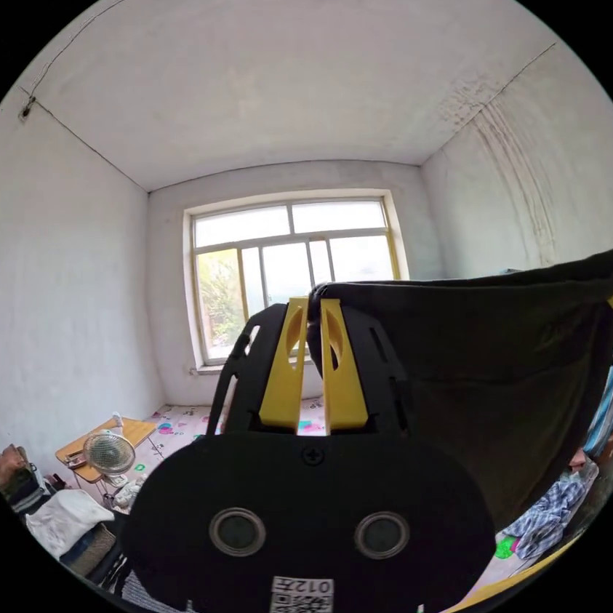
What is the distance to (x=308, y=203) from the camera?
8.387 ft

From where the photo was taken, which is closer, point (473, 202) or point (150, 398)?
point (473, 202)

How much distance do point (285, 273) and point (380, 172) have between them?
1.933 metres

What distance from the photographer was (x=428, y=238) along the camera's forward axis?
93.06 inches

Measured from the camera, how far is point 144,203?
2244mm

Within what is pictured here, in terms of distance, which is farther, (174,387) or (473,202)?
(174,387)

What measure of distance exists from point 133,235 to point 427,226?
4.042m

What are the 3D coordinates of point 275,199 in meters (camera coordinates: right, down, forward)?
(-0.418, -1.427, 2.504)

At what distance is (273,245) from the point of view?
8.488 ft

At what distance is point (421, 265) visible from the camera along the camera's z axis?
237.7 cm

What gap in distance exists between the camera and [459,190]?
1.779 m

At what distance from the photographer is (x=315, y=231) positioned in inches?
102.26

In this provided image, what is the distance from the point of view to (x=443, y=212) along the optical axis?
7.083ft

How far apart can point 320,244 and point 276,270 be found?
0.665 meters

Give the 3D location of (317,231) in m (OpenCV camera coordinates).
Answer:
(0.146, -0.985, 2.592)

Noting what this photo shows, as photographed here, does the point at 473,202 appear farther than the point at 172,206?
No

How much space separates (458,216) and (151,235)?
413.1 cm

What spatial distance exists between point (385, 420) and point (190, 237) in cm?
313.8

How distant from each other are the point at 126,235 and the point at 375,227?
340.0 centimetres

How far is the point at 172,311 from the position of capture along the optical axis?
2.454 metres

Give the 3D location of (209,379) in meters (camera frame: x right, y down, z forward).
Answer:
(-1.318, 0.998, 2.524)
